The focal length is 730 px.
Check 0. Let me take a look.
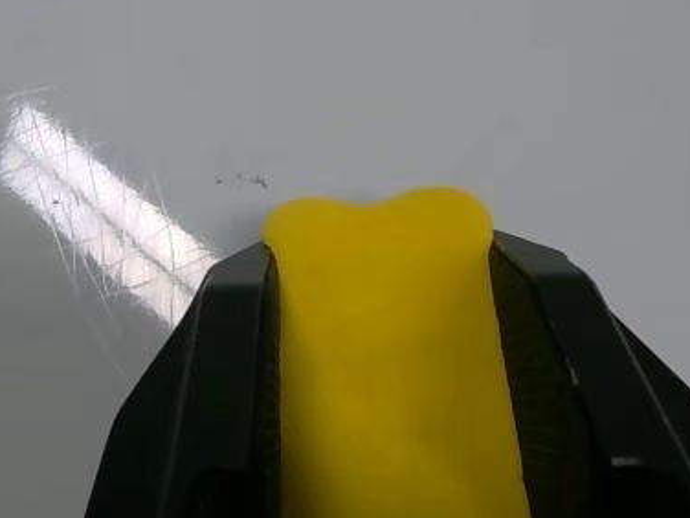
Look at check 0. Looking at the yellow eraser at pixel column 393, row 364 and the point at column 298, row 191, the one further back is the point at column 298, row 191.
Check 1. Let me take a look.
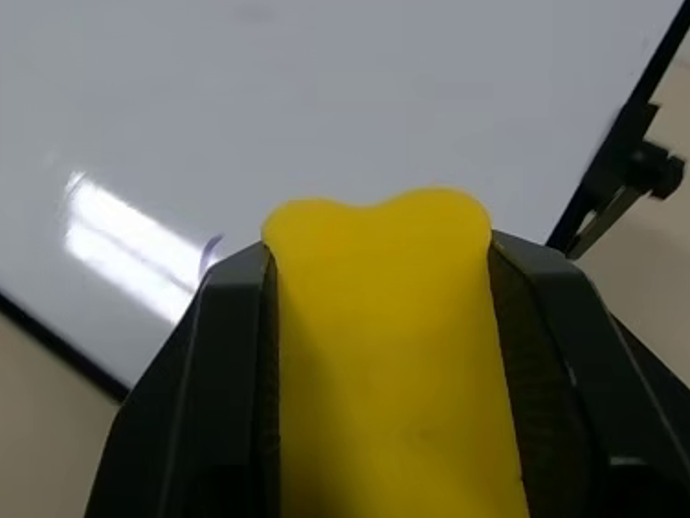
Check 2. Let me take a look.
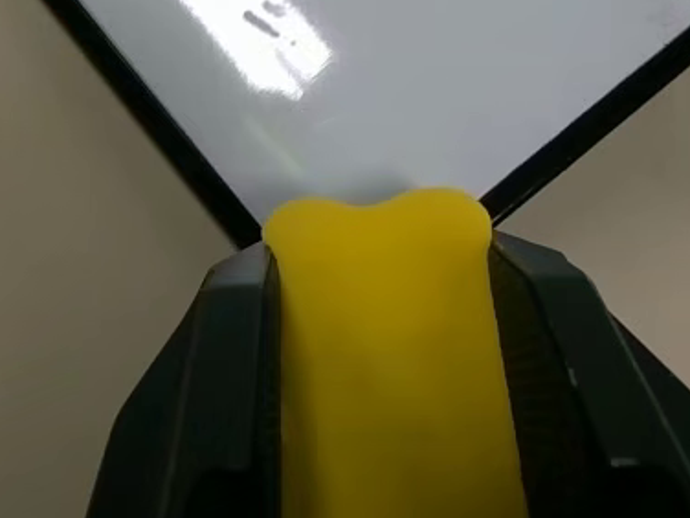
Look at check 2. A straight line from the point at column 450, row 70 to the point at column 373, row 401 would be 4.8 cm long.
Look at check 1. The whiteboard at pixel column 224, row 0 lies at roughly 22.5 cm from the camera.
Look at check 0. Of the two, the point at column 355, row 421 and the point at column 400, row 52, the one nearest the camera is the point at column 355, row 421.
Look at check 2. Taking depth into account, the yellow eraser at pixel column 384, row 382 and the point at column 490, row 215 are 3.2 cm apart.
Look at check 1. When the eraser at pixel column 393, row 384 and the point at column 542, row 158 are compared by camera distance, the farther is the point at column 542, row 158.
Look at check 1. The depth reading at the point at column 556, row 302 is 7.9 cm.
